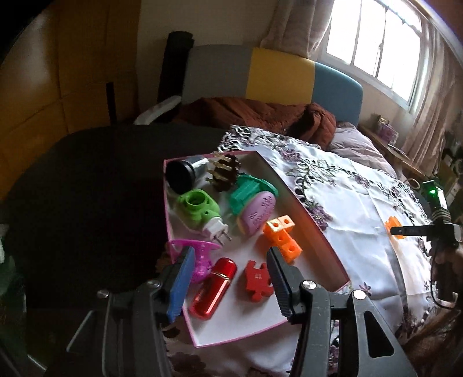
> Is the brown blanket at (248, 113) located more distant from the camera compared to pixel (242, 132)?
yes
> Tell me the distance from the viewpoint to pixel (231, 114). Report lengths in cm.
70.8 centimeters
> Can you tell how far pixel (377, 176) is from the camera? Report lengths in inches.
18.7 inches
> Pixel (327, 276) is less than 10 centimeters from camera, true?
no
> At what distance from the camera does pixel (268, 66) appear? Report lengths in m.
0.772 meters
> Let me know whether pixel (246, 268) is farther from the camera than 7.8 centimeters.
yes
